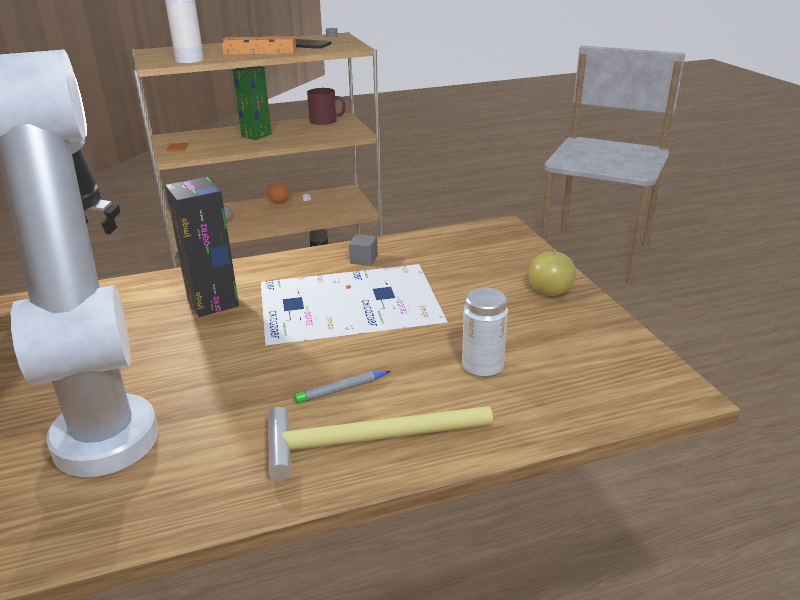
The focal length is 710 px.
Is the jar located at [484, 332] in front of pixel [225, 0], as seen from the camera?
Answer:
Yes
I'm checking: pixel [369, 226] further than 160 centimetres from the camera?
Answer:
Yes
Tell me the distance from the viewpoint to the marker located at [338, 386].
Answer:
100.5 centimetres
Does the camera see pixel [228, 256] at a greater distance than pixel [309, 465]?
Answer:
Yes
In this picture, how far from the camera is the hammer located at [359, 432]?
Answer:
90.7 centimetres
